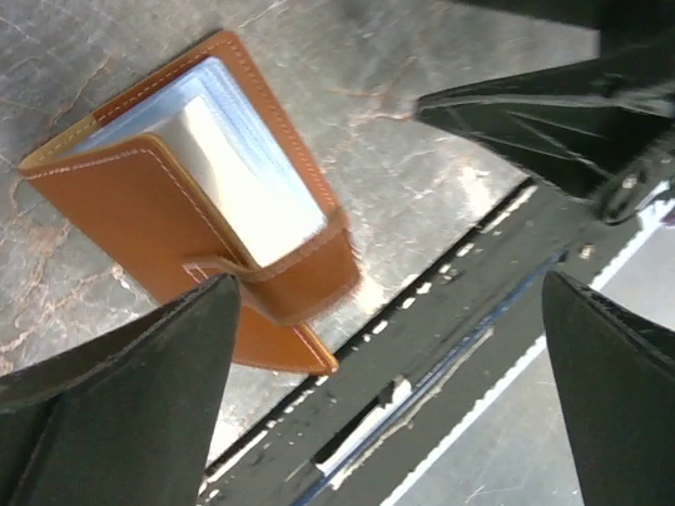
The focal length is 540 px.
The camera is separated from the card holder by 164 mm.
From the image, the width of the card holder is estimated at 85 mm.
